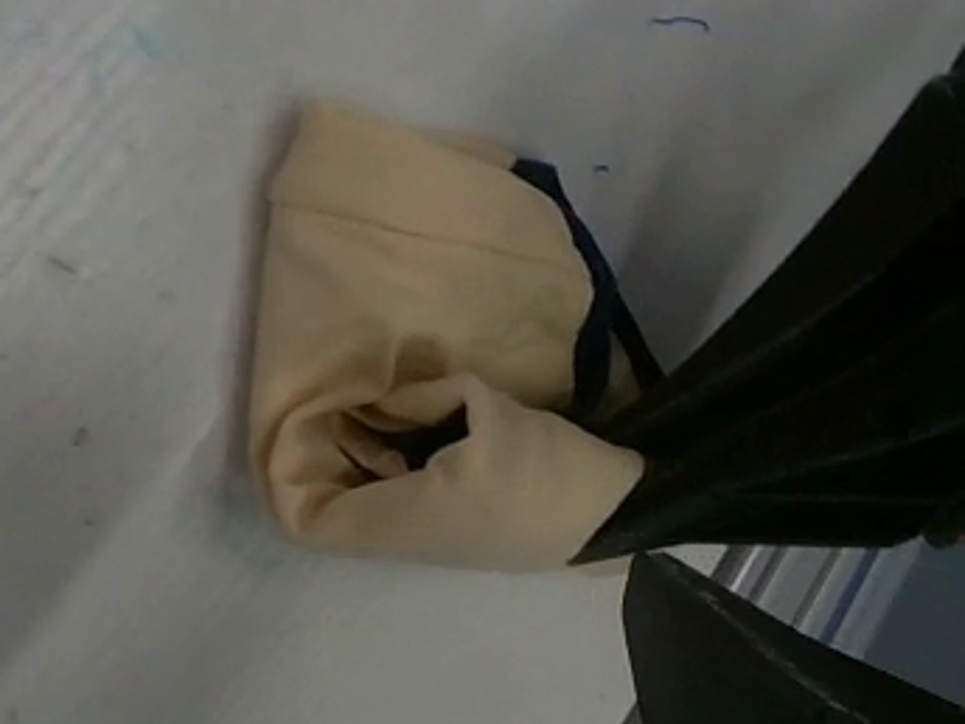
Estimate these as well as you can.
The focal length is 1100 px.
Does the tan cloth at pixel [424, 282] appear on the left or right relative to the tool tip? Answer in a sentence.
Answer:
To center on the tan cloth at pixel [424, 282], the arm must translate right.
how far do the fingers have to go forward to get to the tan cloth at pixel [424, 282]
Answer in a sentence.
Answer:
The remaining forward travel before the fingers are even with the tan cloth at pixel [424, 282] is 74 mm.
